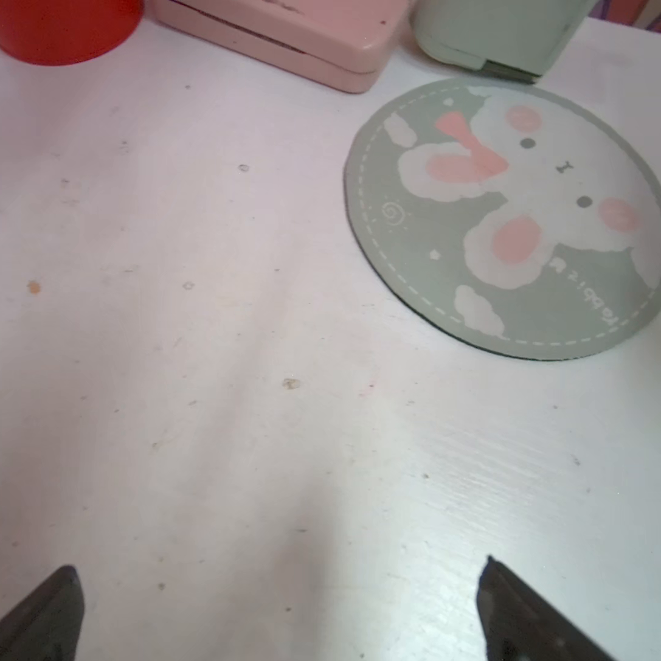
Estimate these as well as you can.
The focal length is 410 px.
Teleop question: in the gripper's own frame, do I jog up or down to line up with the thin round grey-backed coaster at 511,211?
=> Up
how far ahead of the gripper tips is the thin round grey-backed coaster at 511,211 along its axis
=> Approximately 16.7 cm
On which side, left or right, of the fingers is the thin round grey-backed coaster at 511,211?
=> Right
